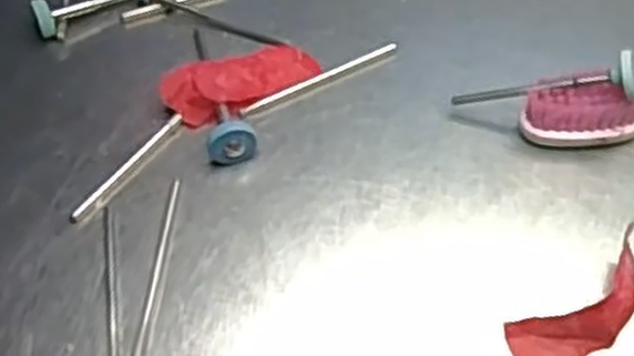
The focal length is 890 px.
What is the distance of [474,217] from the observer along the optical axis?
0.20 m

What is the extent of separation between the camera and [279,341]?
0.617 ft

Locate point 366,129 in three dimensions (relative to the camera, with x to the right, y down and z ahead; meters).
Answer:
(0.012, -0.012, 0.217)

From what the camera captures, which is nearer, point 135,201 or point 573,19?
point 135,201

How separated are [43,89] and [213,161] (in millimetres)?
53

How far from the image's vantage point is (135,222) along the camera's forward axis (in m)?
0.20

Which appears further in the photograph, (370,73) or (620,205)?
(370,73)

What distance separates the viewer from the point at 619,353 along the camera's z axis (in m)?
0.18

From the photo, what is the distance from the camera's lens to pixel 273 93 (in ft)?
0.72

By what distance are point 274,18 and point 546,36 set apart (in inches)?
2.84

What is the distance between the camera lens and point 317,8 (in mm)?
237

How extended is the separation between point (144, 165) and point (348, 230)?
52 millimetres

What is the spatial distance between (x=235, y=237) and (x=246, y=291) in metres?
0.01

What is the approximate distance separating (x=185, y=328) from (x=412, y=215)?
5.6 centimetres

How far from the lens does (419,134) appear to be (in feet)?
0.71

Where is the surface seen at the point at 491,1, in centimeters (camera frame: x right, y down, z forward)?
(4.7, -4.8, 23.7)

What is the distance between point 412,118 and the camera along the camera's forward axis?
0.22 metres

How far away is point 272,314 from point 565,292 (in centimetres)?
6.3

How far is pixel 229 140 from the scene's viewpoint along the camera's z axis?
8.12 inches

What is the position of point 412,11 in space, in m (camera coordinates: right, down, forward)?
(0.026, -0.045, 0.236)

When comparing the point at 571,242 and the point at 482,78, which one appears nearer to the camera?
the point at 571,242
